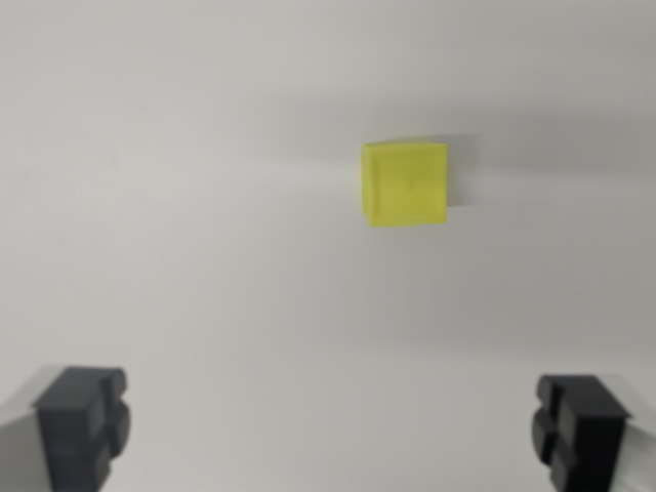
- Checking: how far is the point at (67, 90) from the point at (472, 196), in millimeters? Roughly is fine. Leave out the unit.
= 317
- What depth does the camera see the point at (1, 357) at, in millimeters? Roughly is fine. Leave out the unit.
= 434
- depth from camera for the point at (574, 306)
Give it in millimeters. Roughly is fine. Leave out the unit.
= 437
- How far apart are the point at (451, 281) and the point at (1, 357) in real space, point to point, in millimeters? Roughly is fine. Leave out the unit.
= 379
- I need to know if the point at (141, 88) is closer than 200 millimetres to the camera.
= no
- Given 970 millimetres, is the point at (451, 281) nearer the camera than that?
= yes
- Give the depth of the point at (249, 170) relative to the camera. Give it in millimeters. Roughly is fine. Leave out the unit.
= 403
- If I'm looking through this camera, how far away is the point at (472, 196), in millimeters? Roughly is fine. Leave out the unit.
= 412
